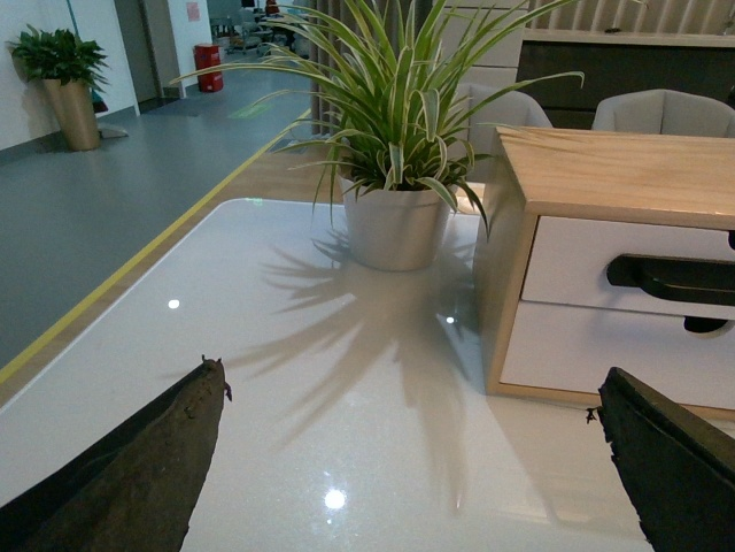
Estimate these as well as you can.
(1) Which way, and how far, should the hand shift sideways to be centered on the drawer @ (x=573, y=265) (centimetres)?
Solution: Roughly 16.2 centimeters to the right.
(2) Quick check: fingertips to the drawer @ (x=573, y=265), along the approach axis, how far (centimetres)?
Solution: The drawer @ (x=573, y=265): 25.6 centimeters.
